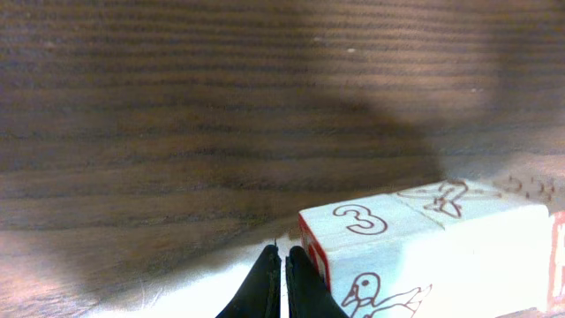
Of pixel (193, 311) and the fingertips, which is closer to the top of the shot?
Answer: the fingertips
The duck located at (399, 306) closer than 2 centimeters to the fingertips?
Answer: nope
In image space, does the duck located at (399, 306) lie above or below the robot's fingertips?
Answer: below
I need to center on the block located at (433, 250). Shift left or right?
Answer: right
